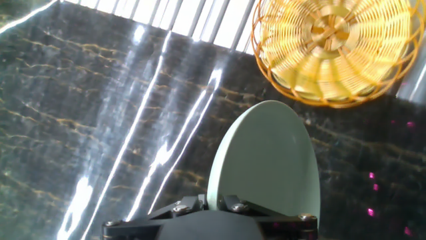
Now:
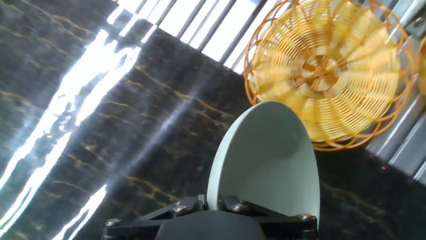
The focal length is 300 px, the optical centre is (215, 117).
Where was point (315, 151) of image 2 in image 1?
[342, 109]
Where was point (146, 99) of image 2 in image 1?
[174, 98]
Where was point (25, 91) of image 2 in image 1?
[75, 114]
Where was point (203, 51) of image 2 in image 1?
[214, 42]
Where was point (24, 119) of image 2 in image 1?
[79, 138]
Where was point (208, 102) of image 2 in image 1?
[228, 87]
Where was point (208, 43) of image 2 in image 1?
[217, 33]
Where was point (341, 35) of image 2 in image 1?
out of view
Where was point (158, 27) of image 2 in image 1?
[171, 31]
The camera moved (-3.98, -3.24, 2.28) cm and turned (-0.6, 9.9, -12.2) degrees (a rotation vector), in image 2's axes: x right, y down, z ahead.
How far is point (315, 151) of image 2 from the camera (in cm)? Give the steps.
Match in image 1: (342, 109)
Lens distortion: small
Without the rotation = (342, 109) rotated by (0.6, -9.9, 12.2) degrees = (284, 127)
Parallax in x = 284 - 315 = -31 px
Pixels from centre = 284 - 215 = 69 px
Depth = (focal length · move right - pixels from centre · move ahead) / parallax = (300 · (-3.98) - 69 · 2.28) / (-31) = (-1194 - 157.32) / (-31) = -1351.32 / (-31) = 43.6 cm
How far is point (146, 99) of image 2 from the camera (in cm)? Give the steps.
Match in image 1: (174, 98)
Lens distortion: small
Without the rotation = (174, 98) rotated by (0.6, -9.9, 12.2) degrees = (125, 80)
Parallax in x = 125 - 146 = -21 px
Pixels from centre = 125 - 215 = -90 px
Depth = (focal length · move right - pixels from centre · move ahead) / parallax = (300 · (-3.98) - (-90) · 2.28) / (-21) = (-1194 - (-205.2)) / (-21) = -988.8 / (-21) = 47.1 cm
